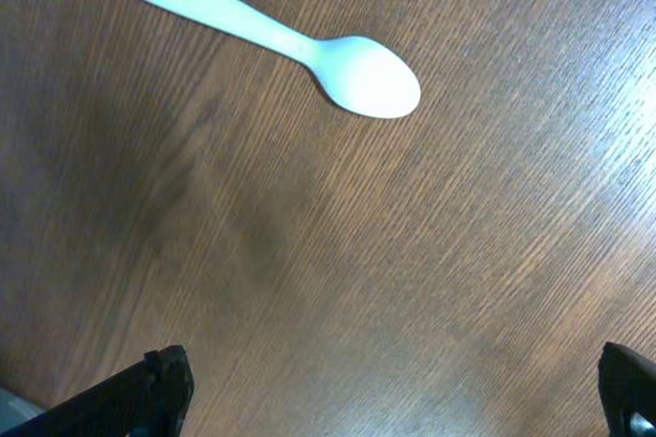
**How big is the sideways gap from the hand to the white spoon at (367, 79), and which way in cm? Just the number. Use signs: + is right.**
-0.9

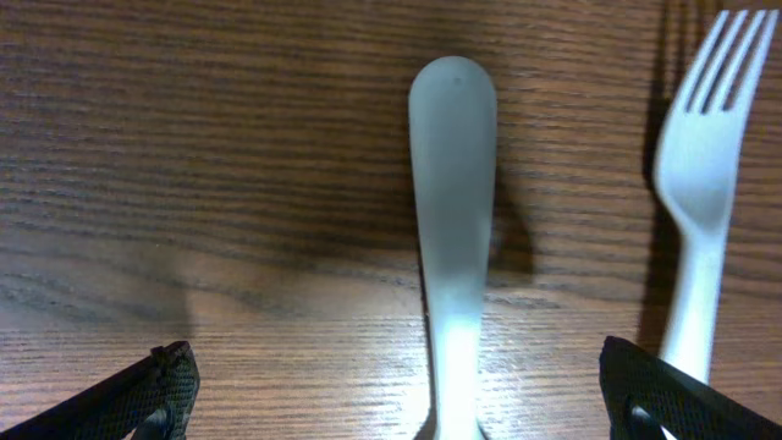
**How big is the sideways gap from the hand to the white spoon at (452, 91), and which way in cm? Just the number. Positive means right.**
1.6

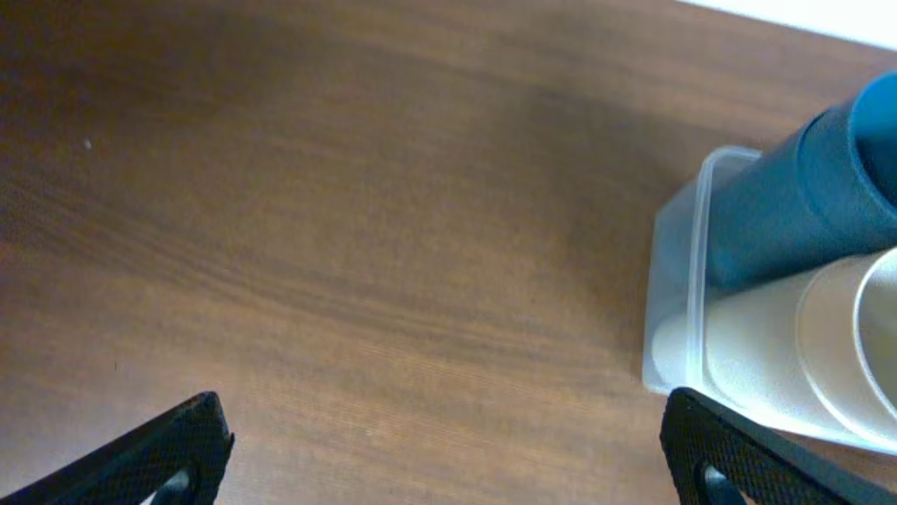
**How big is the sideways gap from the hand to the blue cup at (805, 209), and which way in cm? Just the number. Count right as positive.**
19.1

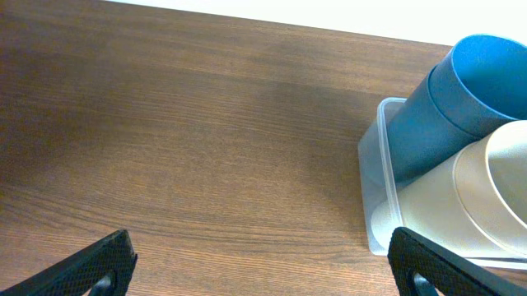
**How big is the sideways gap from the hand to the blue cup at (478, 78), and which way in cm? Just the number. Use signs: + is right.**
20.8

